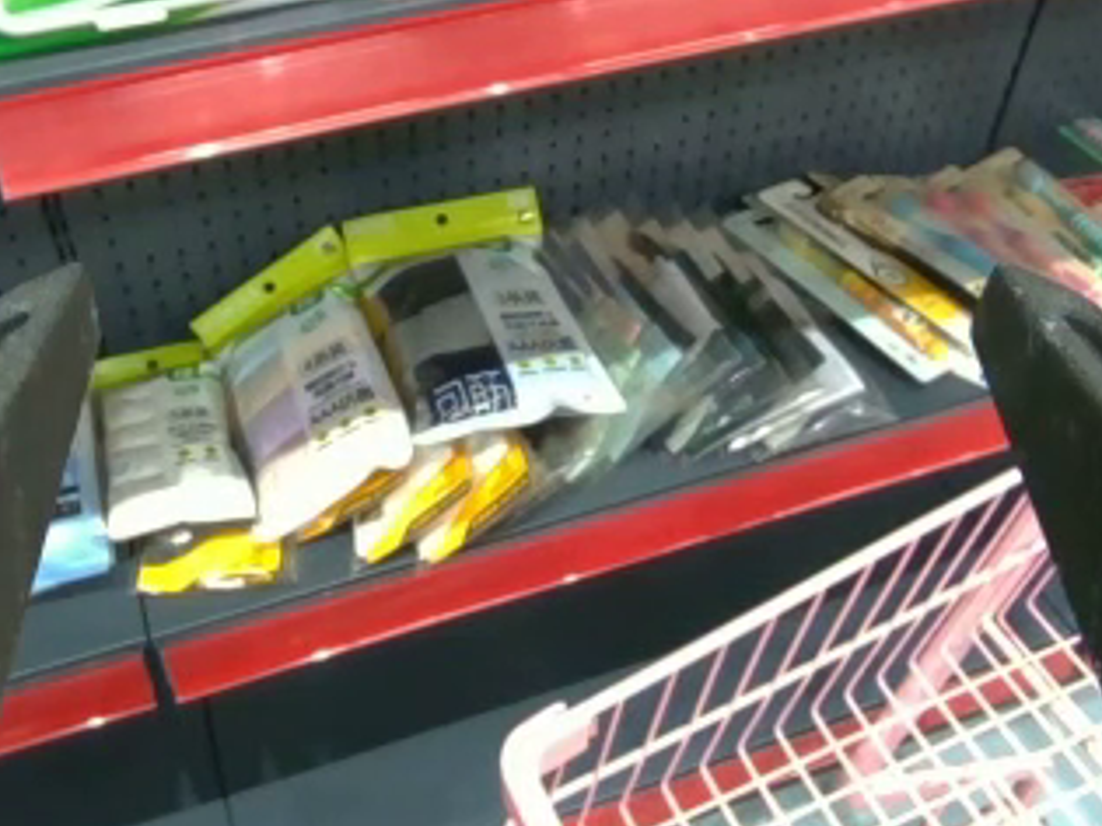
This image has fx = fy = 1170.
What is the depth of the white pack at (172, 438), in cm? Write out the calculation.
Actual size ≈ 8.6 cm
Edges: (104, 451), (228, 429)
Apparent size = √((228 - 104)² + (451 - 429)²) = 126 px
Depth = focal length × actual size / apparent size = 1170 × 8.6 / 126 = 79.9 cm
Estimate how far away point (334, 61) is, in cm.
49.3
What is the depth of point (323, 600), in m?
0.770
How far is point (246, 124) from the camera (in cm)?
49.2
